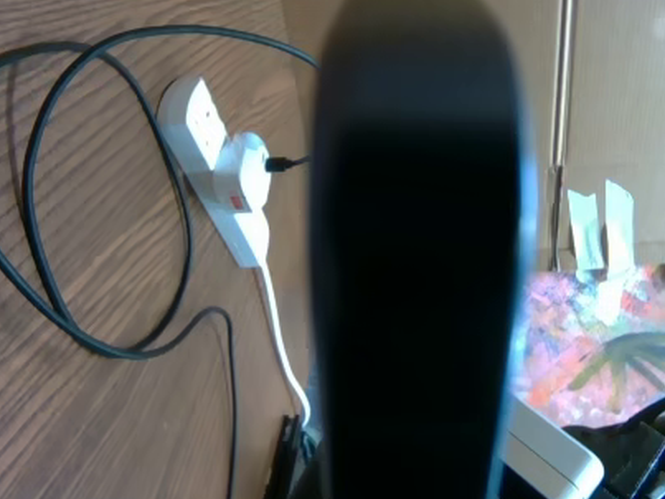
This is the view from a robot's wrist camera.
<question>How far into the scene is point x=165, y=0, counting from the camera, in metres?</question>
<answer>0.448 m</answer>
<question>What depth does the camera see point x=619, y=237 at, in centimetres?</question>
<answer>97.1 cm</answer>
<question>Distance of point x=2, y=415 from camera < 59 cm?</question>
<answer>yes</answer>
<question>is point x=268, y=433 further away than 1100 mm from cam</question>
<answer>no</answer>
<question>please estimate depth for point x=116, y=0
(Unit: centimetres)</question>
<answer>37.8 cm</answer>
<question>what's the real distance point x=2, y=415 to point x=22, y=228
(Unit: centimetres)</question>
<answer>8.8 cm</answer>
